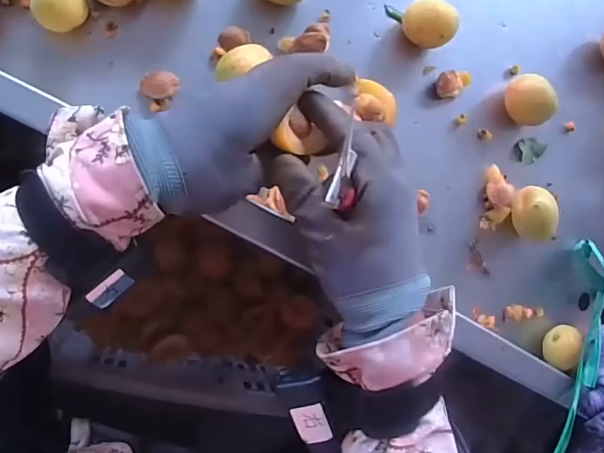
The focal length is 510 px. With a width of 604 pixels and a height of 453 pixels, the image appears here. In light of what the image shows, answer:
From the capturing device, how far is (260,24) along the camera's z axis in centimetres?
40.7

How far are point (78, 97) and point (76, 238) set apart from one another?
8.01 inches

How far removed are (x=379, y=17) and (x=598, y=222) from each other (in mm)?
320

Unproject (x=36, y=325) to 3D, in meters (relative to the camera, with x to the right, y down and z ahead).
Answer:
(-0.155, 0.059, 0.268)

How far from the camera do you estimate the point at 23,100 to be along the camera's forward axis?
12.33 inches

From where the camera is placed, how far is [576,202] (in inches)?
19.14

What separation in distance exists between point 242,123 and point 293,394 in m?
0.165

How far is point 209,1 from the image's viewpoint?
1.401 ft

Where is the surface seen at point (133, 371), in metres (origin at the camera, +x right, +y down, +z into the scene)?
(-0.190, 0.167, 0.545)

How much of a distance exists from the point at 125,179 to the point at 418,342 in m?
0.180

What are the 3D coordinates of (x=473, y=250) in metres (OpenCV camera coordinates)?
(0.158, 0.022, 0.450)

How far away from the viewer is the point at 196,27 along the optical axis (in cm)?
42.5

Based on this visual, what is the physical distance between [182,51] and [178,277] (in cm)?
28.8

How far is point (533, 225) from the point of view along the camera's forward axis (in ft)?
1.414

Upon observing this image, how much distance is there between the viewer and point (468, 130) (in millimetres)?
450

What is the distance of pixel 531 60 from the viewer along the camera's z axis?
47.2 cm

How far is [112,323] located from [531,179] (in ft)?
1.625

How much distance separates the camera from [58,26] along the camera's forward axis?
34.2cm
